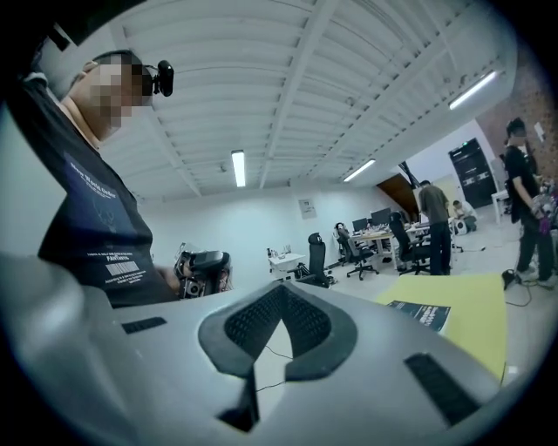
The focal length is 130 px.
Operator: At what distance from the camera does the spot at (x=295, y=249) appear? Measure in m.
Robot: 3.522 meters
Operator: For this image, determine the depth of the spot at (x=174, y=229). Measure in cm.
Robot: 292.4 centimeters
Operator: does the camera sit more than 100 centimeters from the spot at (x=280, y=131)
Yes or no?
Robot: yes
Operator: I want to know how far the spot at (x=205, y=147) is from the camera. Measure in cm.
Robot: 196.5 centimeters
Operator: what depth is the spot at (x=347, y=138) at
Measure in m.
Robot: 2.236 meters
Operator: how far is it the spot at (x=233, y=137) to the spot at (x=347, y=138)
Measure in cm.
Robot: 216.9 centimeters
